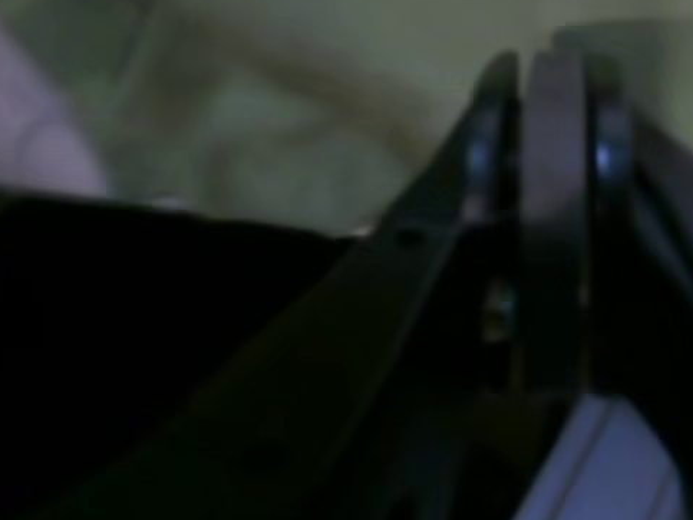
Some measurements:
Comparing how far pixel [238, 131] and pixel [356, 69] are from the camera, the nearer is pixel [356, 69].
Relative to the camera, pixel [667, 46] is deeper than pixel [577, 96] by 6.1 cm.
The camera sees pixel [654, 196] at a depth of 8.4 cm.
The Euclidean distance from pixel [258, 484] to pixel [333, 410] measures 0.8 cm.
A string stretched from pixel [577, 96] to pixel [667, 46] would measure 7.6 cm.
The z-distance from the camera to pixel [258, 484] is 6.0 cm.
